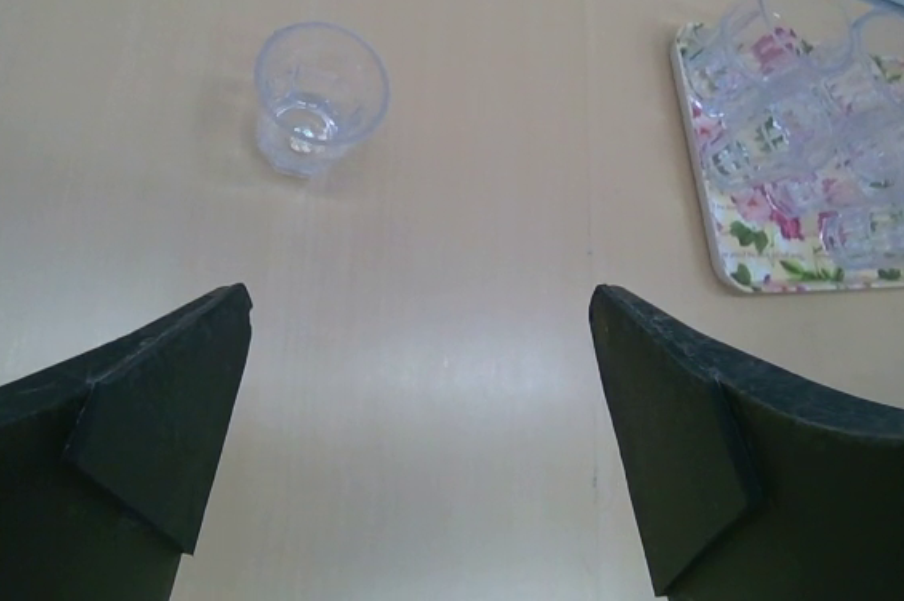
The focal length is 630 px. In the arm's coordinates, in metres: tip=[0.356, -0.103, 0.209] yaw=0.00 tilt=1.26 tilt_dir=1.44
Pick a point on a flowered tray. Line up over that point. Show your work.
Flowered tray: pixel (765, 251)
Where the gripper would land: (293, 380)
Gap right in the image ≈ 0.341 m
Gap up in the image ≈ 0.103 m
Image right, in the arm's axes = (cos(yaw), sin(yaw)) = (cos(0.00), sin(0.00)) = (1.000, 0.000)
Image up, in the arm's axes = (-sin(yaw), cos(yaw)) = (0.000, 1.000)
Move = gap right * image right + gap up * image up = 0.341 * (1.000, 0.000) + 0.103 * (0.000, 1.000) = (0.341, 0.103) m
Goal = tip + move = (0.356, -0.103) + (0.341, 0.103) = (0.697, 0.000) m
Length of the move = sqrt(0.341^2 + 0.103^2) = 0.356 m
Already lined up (within 0.02 m)? 0.356 >= 0.02, so no
